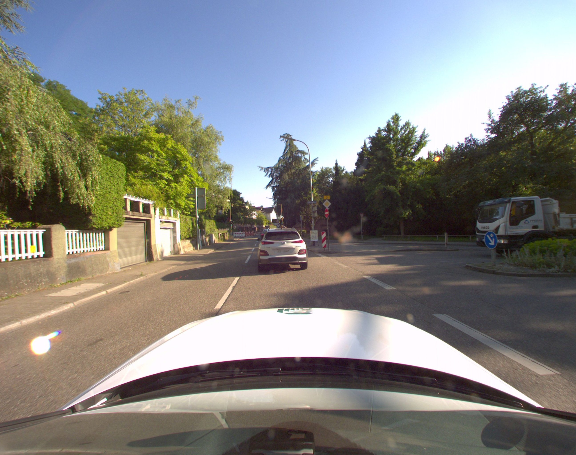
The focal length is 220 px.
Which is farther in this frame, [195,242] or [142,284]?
[195,242]

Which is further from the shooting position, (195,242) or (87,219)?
(195,242)

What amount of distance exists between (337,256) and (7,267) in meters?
11.3

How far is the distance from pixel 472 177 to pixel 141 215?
25.4m

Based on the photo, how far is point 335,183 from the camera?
2958cm

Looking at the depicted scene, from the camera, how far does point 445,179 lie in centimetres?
2139

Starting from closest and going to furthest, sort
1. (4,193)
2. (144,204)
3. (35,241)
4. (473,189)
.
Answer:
(35,241) → (4,193) → (144,204) → (473,189)

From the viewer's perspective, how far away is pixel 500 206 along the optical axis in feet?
34.7

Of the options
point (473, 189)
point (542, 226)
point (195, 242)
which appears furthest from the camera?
point (473, 189)

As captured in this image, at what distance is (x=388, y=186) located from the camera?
22682 millimetres

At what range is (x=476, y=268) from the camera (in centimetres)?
725

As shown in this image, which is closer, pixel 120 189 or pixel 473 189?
pixel 120 189

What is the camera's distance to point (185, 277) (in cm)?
752

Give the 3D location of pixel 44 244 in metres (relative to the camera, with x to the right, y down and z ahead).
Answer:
(-7.49, 0.56, 6.51)

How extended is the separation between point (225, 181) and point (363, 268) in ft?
78.6

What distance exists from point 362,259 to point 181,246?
43.6 ft

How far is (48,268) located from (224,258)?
7.07 meters

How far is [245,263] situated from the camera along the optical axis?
9.71 metres

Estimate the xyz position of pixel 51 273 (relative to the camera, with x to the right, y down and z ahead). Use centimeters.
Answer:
(-715, 138, 641)

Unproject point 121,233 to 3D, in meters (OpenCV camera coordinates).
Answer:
(-8.11, 0.35, 10.25)

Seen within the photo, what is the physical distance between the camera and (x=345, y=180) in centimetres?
2845

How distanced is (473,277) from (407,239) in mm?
17717

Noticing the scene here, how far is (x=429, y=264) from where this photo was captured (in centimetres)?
851
